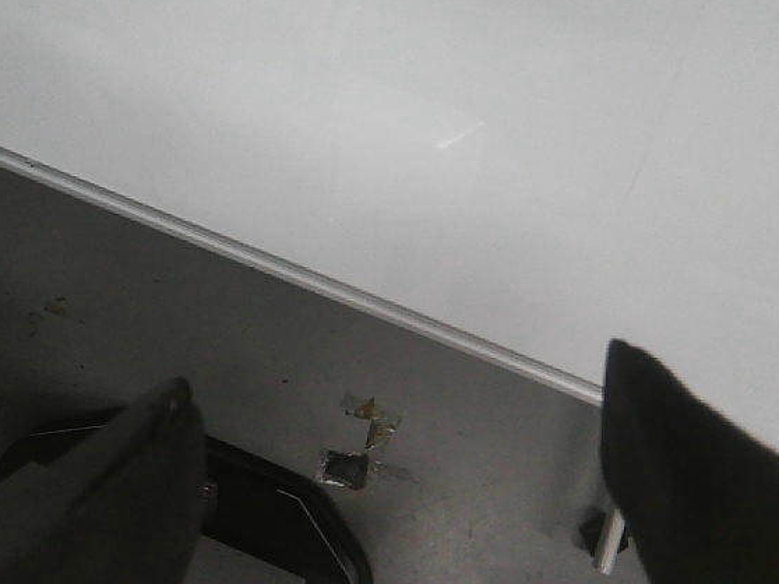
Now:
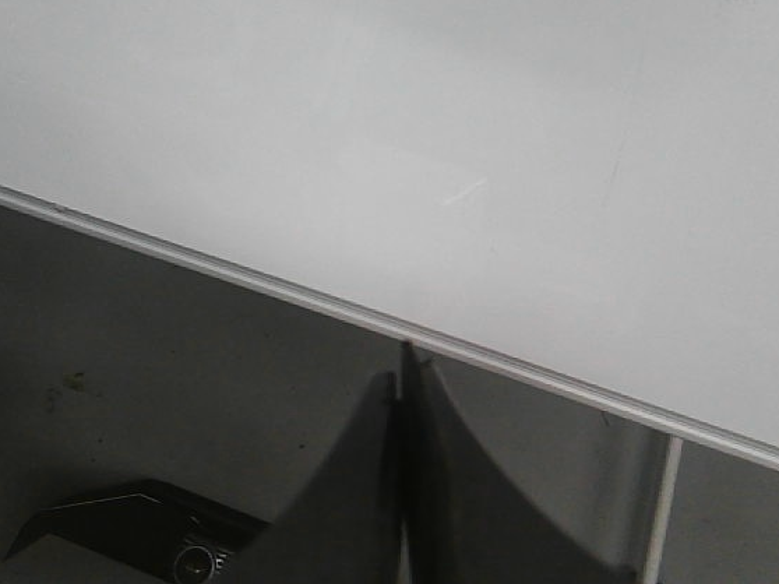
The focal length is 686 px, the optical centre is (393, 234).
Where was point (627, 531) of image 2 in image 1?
[597, 476]
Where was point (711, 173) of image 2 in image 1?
[739, 189]
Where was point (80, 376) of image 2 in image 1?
[62, 301]
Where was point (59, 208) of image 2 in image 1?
[35, 163]
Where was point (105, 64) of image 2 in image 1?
[83, 18]
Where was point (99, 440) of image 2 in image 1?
[82, 366]
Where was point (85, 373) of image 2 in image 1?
[67, 299]
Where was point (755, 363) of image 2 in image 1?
[757, 375]
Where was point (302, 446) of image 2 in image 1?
[285, 381]
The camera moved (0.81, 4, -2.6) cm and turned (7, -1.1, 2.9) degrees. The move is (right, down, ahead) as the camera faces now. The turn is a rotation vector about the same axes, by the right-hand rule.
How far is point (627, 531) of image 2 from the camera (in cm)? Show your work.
In image 1: (597, 476)
Lens distortion: small
Corrected for the turn = (597, 476) rotated by (-7, 1.1, -2.9) degrees = (637, 565)
Disparity in y = 565 - 531 = 34 px
Pixels from centre = 565 - 234 = 331 px
Depth = (focal length * move down - pixels from centre * move ahead) / disparity = (686 * 4 - 331 * (-2.6)) / 34 = (2744 - (-860.6)) / 34 = 3604.6 / 34 = 106.0 cm
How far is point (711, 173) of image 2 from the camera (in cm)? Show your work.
In image 1: (739, 189)
Lens distortion: small
Corrected for the turn = (739, 189) rotated by (-7, 1.1, -2.9) degrees = (754, 255)
Disparity in y = 255 - 173 = 82 px
Pixels from centre = 255 - 234 = 21 px
Depth = (focal length * move down - pixels from centre * move ahead) / disparity = (686 * 4 - 21 * (-2.6)) / 82 = (2744 - (-54.6)) / 82 = 2798.6 / 82 = 34.1 cm
